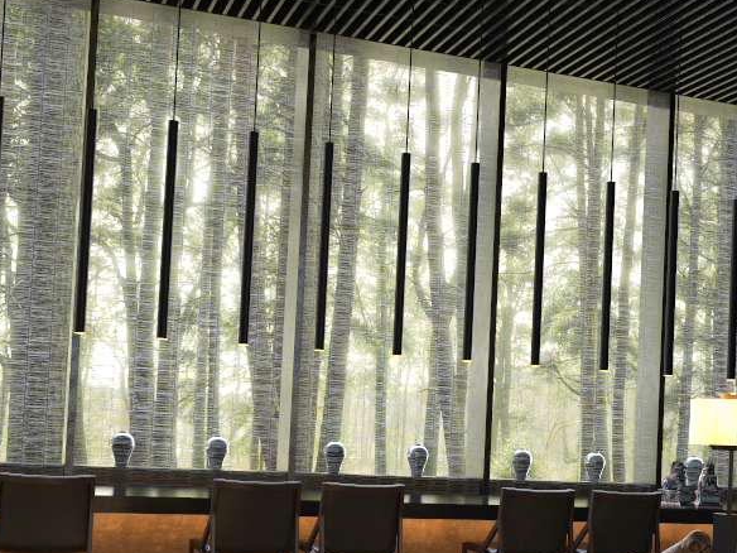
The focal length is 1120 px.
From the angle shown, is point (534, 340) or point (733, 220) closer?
point (534, 340)

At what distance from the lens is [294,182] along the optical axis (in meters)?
8.28

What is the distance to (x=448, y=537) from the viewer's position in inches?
268

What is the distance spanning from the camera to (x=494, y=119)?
28.4 feet

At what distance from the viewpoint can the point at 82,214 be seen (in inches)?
252

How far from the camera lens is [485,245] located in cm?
861

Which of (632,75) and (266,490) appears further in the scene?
(632,75)

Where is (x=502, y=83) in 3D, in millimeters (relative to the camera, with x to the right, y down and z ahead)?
(1024, -1449, 8640)

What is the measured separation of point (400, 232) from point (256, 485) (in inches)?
80.1

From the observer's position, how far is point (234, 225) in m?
21.2

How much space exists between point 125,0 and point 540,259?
3.30 metres

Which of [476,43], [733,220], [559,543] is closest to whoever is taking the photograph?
[559,543]

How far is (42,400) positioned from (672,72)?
46.5 ft

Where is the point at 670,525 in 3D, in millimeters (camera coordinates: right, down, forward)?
(2031, 1669, 7308)

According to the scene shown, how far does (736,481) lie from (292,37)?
1895 centimetres

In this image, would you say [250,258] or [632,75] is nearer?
[250,258]

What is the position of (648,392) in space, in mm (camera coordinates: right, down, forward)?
(2235, 919, 8807)

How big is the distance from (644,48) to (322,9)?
2.31m

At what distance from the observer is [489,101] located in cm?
882

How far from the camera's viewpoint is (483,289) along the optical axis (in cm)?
846

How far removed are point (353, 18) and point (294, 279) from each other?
184cm

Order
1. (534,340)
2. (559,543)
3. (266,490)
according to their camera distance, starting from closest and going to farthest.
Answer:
(266,490), (559,543), (534,340)

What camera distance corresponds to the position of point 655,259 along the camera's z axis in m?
8.96
